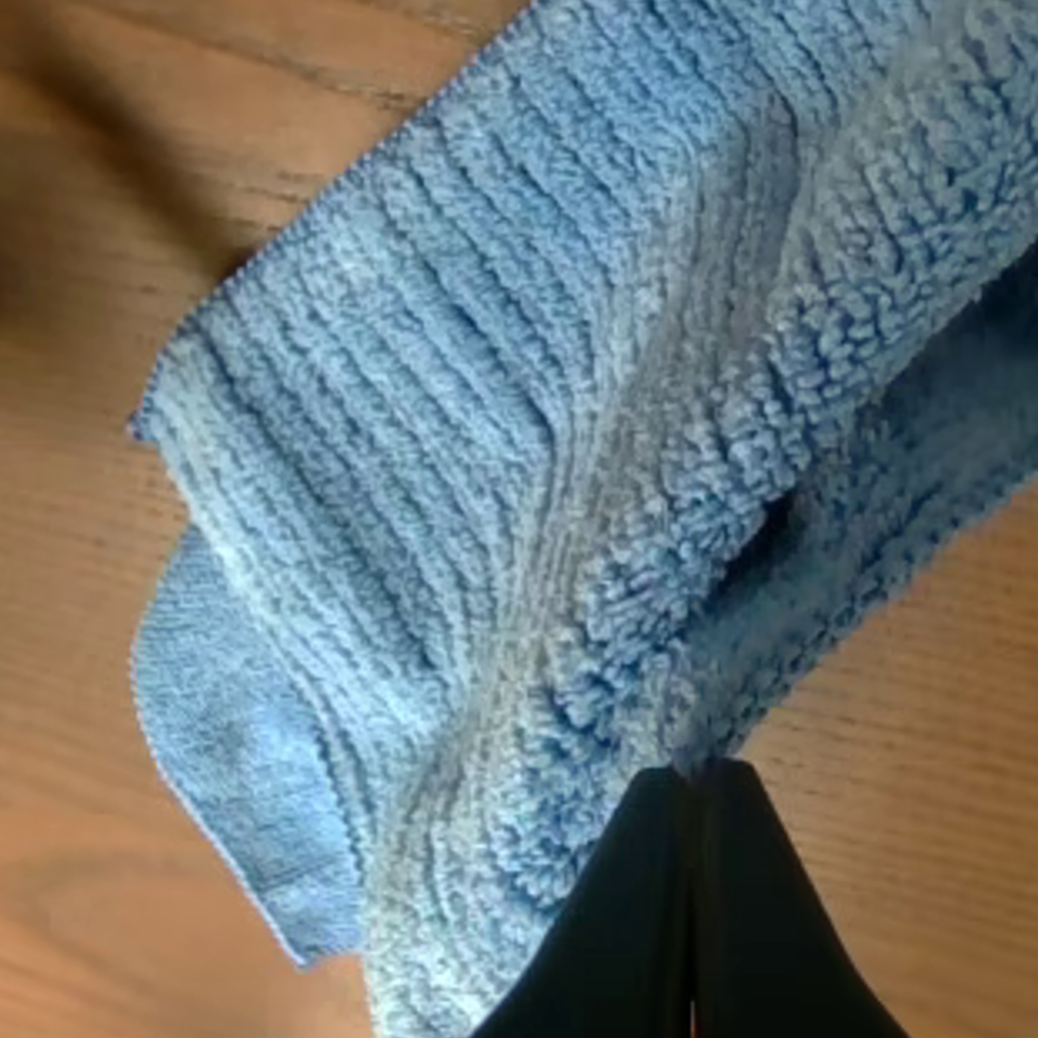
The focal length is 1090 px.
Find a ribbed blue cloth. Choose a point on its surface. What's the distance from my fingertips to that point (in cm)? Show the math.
Where the fingertips would meet: at (678, 846), depth ≈ 9.5 cm
Ribbed blue cloth: at (836, 208), depth ≈ 13.5 cm
Forward = object depth − fingertip depth = 13.5 − 9.5 = 4.0 cm
Right of the fingertips ≈ 1.9 cm
Down from the fingertips ≈ -6.5 cm
Distance = √(forward² + right² + down²) = √(4.0² + 1.9² + (-6.5)²) = 7.9 cm
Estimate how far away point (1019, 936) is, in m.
0.235
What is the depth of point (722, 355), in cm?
13.8
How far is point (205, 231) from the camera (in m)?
0.195
